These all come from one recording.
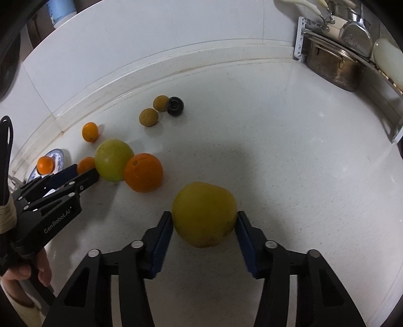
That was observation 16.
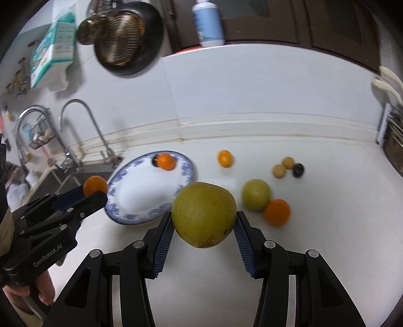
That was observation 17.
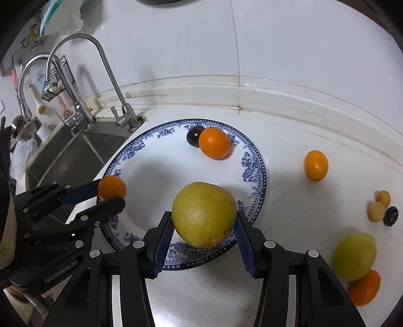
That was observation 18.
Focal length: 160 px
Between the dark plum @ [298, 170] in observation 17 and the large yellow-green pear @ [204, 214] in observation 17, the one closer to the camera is the large yellow-green pear.
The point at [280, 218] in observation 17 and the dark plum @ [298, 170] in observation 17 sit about 12 centimeters from each other.
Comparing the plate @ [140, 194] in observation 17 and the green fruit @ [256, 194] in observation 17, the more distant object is the plate.
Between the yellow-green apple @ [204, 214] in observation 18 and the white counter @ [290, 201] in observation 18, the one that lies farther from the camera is the white counter.
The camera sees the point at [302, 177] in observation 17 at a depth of 26 centimeters.
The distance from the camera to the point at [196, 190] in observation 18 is 10 centimeters.
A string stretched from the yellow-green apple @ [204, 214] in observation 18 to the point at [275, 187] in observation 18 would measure 11 centimeters.
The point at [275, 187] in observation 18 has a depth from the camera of 16 centimeters.
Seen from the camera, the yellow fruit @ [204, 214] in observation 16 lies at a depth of 9 centimeters.
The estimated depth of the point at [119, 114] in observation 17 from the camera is 43 centimeters.
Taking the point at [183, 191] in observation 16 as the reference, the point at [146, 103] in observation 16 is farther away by 14 centimeters.
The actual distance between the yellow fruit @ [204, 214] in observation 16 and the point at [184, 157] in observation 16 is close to 9 centimeters.
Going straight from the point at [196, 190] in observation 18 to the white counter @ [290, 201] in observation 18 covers 11 centimeters.
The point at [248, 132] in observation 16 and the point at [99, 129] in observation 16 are 25 centimeters apart.
